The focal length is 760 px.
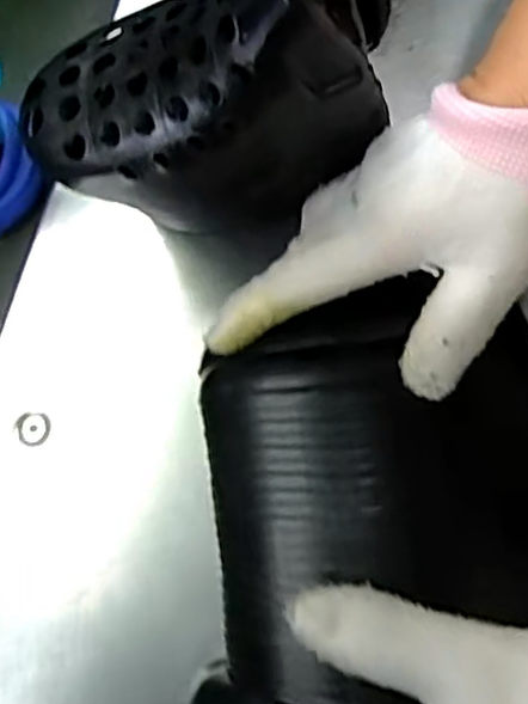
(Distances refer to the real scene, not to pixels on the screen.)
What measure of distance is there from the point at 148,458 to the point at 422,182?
19.5 cm

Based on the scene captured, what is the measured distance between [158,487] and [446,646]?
6.34 inches

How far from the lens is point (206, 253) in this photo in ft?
1.272

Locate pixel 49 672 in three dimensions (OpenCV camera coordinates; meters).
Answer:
(-0.091, 0.132, 0.376)

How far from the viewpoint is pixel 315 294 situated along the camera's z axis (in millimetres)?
282

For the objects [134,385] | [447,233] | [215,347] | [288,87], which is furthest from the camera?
[134,385]

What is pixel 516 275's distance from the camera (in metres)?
0.254

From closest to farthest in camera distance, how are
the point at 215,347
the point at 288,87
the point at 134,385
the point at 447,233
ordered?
the point at 288,87, the point at 447,233, the point at 215,347, the point at 134,385

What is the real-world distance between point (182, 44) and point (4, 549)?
26.6cm

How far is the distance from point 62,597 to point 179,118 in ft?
0.776

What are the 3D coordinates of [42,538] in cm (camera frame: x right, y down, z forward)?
(-10.0, 7.9, 38.5)

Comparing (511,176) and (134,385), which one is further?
(134,385)

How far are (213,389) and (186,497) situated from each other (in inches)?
3.03

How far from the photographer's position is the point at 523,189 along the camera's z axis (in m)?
0.244

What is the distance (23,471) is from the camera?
1.298ft

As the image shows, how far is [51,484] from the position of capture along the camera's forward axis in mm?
386

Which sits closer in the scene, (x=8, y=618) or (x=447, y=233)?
(x=447, y=233)

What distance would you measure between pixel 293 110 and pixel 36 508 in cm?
23.8

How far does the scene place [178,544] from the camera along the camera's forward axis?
0.371 m

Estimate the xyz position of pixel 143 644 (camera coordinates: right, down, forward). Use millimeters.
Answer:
(-50, 120, 369)

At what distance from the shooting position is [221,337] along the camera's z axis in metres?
0.304

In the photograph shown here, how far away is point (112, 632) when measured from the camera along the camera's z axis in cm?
37.2

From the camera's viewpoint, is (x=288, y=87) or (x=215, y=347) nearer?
(x=288, y=87)
